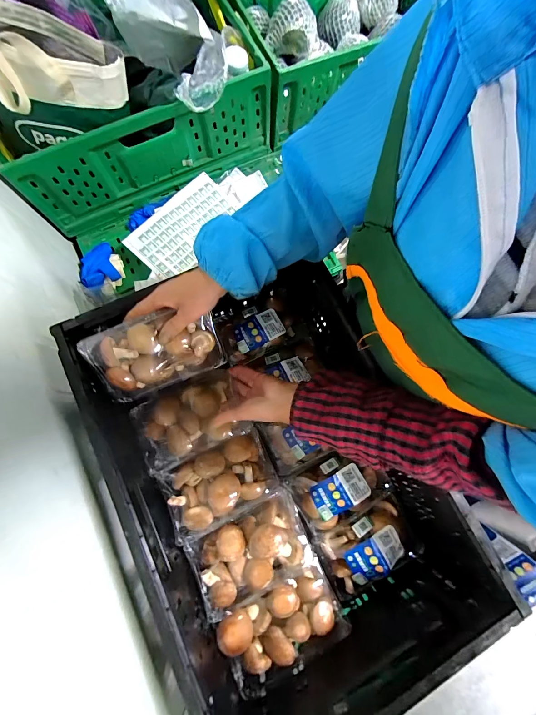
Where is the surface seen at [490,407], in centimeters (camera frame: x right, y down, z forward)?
(17.0, 3.8, 22.2)

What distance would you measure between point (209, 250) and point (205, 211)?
1.611ft

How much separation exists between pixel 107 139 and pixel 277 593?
91.8cm

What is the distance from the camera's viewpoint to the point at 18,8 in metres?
0.531

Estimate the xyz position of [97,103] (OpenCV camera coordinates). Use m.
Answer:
(-0.341, -0.509, 0.583)

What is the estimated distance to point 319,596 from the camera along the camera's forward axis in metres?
0.435

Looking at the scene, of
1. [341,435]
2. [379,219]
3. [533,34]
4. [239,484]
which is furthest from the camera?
[239,484]

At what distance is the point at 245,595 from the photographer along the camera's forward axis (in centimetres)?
43.1

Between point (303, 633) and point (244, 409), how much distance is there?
12.73 inches

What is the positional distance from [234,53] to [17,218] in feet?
1.969

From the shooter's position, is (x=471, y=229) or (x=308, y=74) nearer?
(x=471, y=229)

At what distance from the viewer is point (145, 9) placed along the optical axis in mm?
721

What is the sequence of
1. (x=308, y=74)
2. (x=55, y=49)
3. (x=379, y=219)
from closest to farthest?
(x=379, y=219)
(x=55, y=49)
(x=308, y=74)

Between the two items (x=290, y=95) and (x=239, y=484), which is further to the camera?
(x=290, y=95)

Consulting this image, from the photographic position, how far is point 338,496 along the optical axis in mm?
497

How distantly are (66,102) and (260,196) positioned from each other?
0.525 metres

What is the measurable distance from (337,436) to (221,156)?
0.790 m

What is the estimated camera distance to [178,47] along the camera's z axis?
827 millimetres

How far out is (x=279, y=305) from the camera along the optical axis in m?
0.609

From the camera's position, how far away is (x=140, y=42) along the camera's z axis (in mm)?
818

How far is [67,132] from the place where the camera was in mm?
611

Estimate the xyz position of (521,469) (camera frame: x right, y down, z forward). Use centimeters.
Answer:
(18.9, 8.3, 21.7)

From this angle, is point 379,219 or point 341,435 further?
point 341,435
